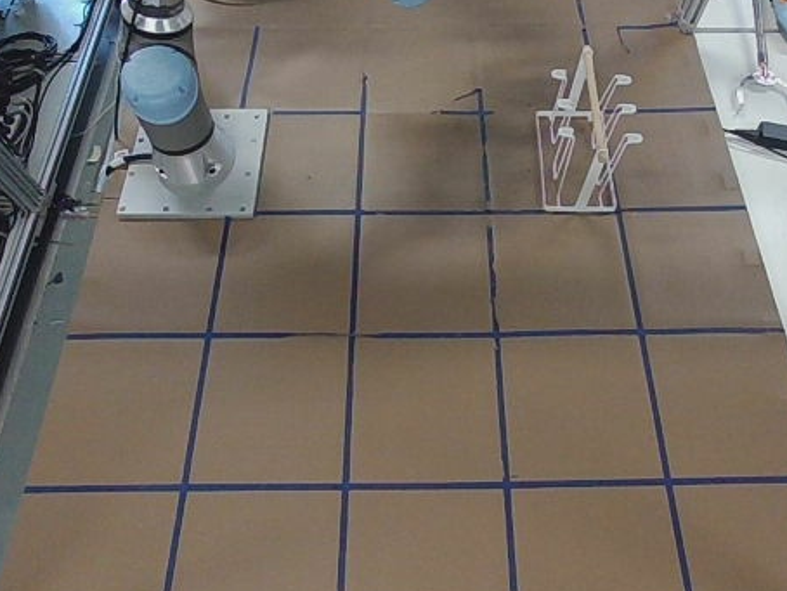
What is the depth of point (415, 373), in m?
1.029
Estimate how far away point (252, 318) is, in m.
1.081
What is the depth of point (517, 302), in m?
1.088
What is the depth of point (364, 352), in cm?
104.9
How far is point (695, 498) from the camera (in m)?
0.929
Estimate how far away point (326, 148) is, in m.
1.254
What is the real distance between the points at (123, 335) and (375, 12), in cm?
86.3
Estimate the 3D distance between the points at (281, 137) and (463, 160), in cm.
36.2
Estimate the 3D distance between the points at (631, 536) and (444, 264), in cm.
50.7
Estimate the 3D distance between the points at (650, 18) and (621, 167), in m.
0.425
